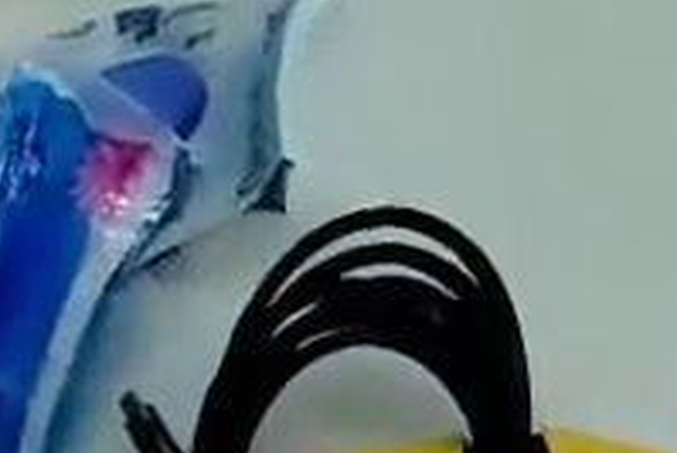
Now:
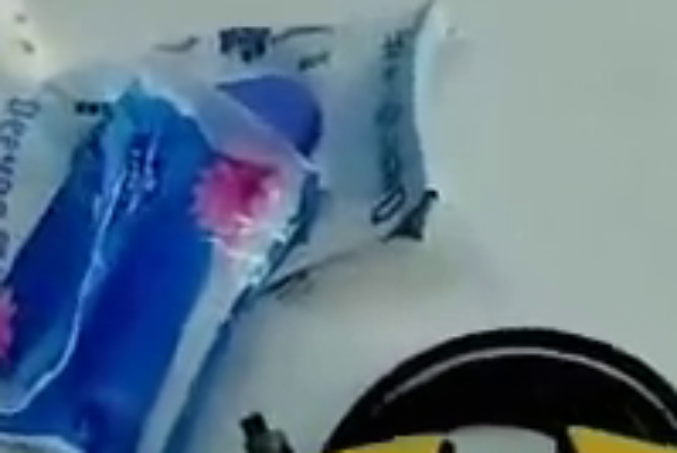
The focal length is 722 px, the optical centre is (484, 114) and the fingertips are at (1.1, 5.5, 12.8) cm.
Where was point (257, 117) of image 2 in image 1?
[132, 98]
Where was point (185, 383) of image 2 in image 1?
[64, 363]
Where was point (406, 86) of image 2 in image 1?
[276, 58]
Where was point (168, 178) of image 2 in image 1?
[51, 162]
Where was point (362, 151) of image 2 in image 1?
[236, 125]
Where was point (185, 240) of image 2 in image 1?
[65, 221]
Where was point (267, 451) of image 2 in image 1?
[144, 428]
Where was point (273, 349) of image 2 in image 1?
[150, 325]
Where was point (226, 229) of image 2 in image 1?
[102, 209]
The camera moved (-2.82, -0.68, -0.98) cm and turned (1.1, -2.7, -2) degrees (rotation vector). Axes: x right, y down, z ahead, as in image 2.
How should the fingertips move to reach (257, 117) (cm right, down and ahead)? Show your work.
In image 1: (132, 98)
Lens distortion: too large to triangulate
Depth by eye ~ 21.9 cm
Right of the camera ~ -7.1 cm
Down from the camera ~ 0.1 cm
From the fingertips = (right, down, depth) - fingertips = (-7.1, 0.1, 21.9) - (1.1, 5.5, 12.8) = (-8.2, -5.4, 9.1) cm
If I closed now, would that point be between the fingertips? no
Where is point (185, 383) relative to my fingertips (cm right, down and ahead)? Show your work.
In image 1: (64, 363)
Lens distortion: too large to triangulate
Depth by eye ~ 18.7 cm
Right of the camera ~ -8.7 cm
Down from the camera ~ 7.8 cm
From the fingertips = (right, down, depth) - fingertips = (-8.7, 7.8, 18.7) - (1.1, 5.5, 12.8) = (-9.8, 2.3, 5.9) cm
If I closed now, would that point be between the fingertips? no
